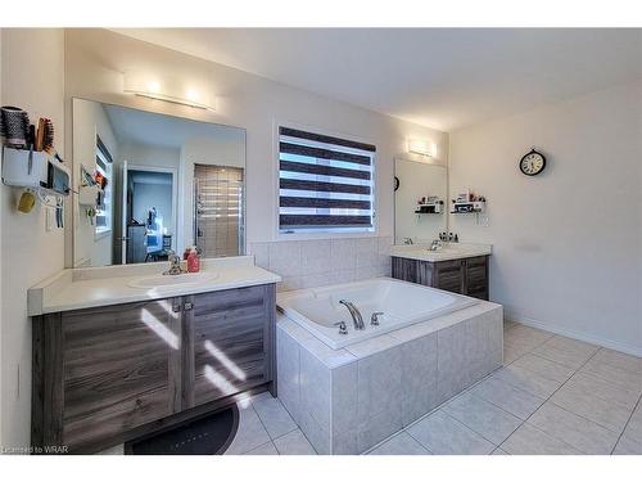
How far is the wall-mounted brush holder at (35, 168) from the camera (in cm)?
99.3
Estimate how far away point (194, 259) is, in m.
1.961
